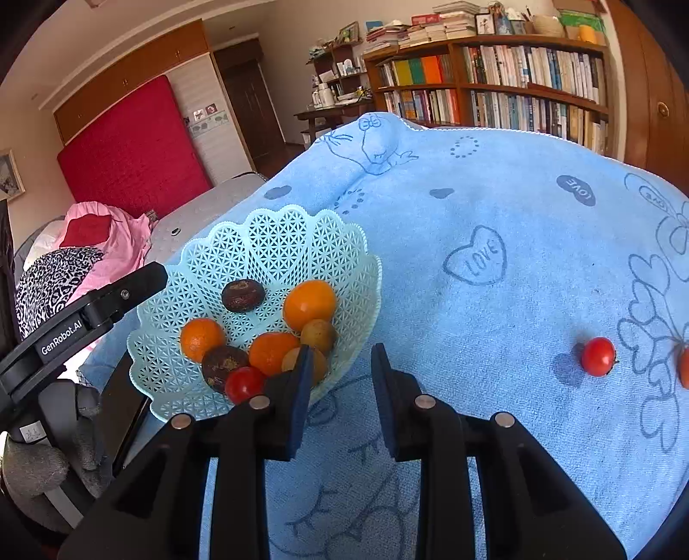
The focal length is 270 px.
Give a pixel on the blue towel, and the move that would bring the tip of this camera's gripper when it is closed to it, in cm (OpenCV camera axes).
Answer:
(495,207), offset (17.4, -12.4, 12.7)

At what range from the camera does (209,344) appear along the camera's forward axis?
0.18 m

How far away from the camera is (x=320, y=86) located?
79.30 inches

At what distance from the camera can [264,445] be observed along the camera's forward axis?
0.06m

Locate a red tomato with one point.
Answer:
[597, 356]

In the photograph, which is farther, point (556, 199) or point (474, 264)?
point (556, 199)

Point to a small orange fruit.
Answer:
[685,366]

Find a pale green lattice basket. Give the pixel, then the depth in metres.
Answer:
(276, 241), 0.263 metres

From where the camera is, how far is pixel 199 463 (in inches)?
2.19

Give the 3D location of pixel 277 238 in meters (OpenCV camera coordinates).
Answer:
(-0.065, -0.047, 0.263)

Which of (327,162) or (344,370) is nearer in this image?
(344,370)

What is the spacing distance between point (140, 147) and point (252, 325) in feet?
10.87

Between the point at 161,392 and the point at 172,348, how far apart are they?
56mm

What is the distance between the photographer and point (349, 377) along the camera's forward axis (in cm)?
17.5

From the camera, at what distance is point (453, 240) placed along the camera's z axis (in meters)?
0.24

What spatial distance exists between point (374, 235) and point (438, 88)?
1518 millimetres

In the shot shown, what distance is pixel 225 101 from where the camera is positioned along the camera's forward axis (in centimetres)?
262.0

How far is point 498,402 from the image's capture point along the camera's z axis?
0.435 feet

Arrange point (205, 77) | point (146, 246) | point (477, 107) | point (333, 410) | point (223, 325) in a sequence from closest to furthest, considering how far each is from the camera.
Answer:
point (333, 410) < point (223, 325) < point (477, 107) < point (146, 246) < point (205, 77)

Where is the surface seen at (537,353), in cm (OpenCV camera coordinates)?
(13.6, 4.8, 14.4)
